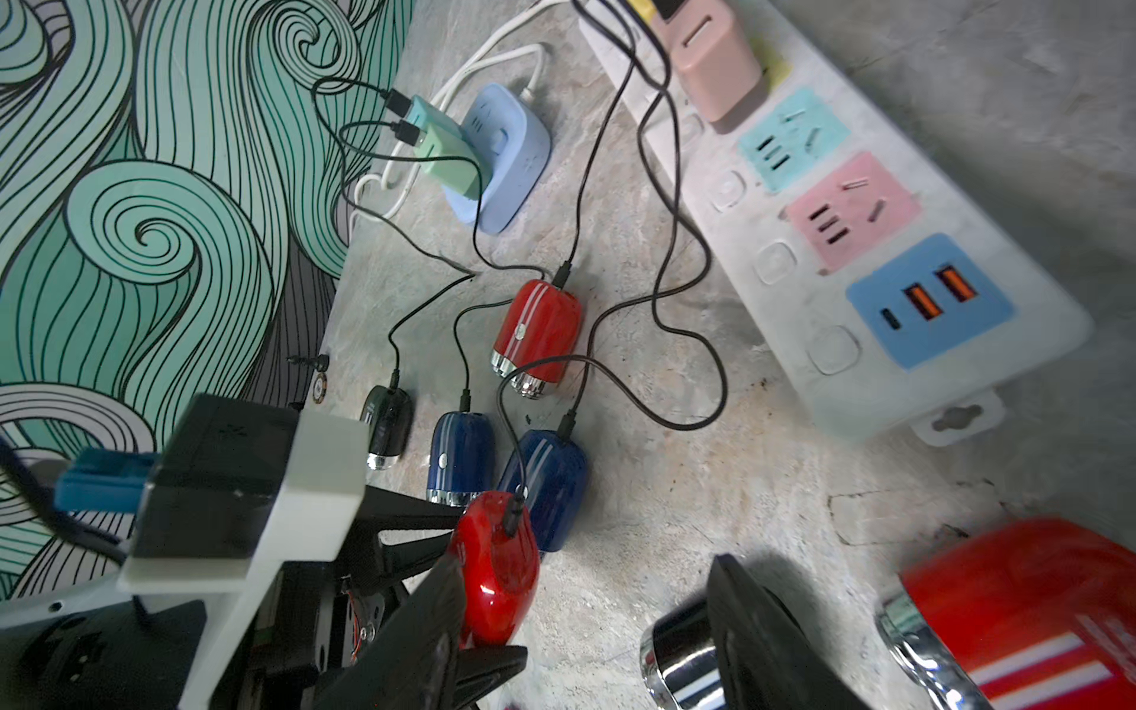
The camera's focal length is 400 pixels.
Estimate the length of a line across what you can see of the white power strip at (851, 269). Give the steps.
True size ≈ 19.2 cm
Edges: (674, 97), (1002, 417)
Size in the image = √((1002 − 674)² + (417 − 97)²) = 458 px
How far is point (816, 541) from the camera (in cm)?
17.0
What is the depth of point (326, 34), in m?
0.524
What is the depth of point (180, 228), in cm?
48.0
